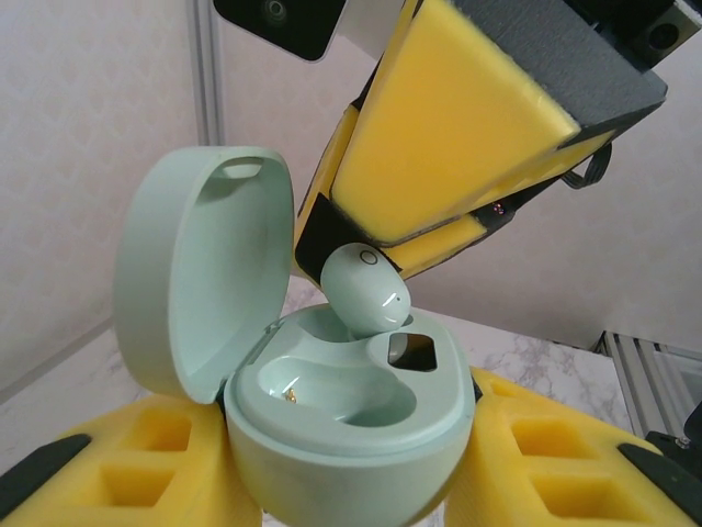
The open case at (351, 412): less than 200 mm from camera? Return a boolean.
True
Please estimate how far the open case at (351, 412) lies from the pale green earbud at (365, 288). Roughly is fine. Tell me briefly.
They're about 29 mm apart.
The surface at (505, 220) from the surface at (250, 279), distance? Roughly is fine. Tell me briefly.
Approximately 86 mm.
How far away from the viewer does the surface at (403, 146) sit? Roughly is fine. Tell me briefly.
The depth is 72 mm.
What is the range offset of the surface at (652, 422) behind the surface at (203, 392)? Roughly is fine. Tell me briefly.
My estimate is 473 mm.
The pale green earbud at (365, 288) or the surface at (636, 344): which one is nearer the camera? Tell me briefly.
The pale green earbud at (365, 288) is in front.
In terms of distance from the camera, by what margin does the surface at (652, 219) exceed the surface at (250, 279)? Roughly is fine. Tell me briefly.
515 mm behind.
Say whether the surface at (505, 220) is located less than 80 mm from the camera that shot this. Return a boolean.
False
